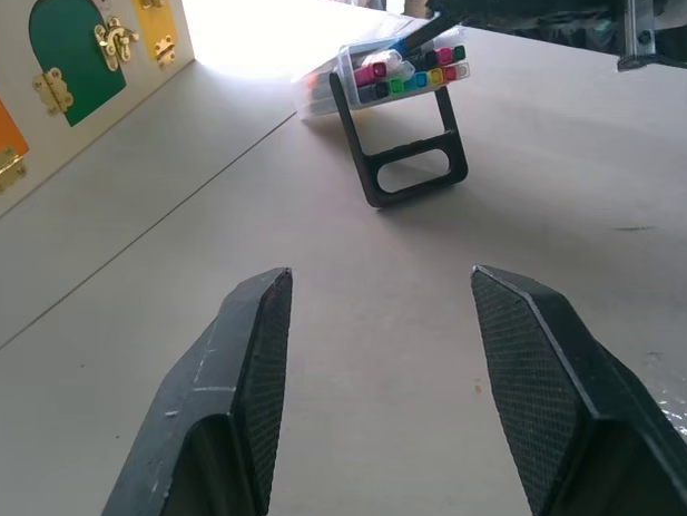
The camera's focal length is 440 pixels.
1. Is the distance from the camera to the spot at x=560, y=370 greater than the distance to the spot at x=634, y=213? Write 1 for yes and 0 for no.
0
2. For this image, determine the depth of the spot at x=116, y=231. [mm] Leave out the unit.
267
3. Using depth, how far is the spot at x=634, y=213 from the spot at x=172, y=212? [mm] Leave out the unit.
304
4. Under 100 millimeters from the camera, the spot at x=253, y=378? Write 1 for yes and 0 for no.
1
5. What's the range from the camera to the spot at x=172, y=212? [mm] Leave out the unit.
281
6. Work out how far the spot at x=100, y=32 is from the camera's viewpoint. [mm] Leave out the unit.
306
